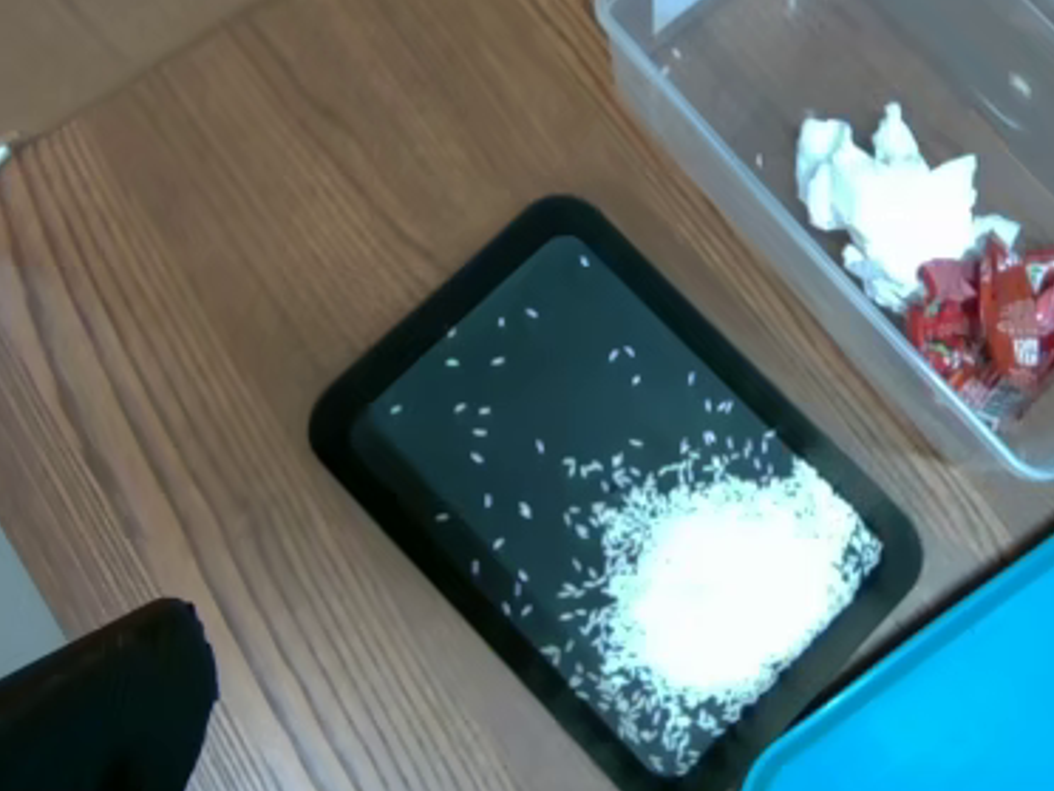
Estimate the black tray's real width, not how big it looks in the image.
Close to 19.7 cm.
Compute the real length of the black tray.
I'd guess 28.7 cm.
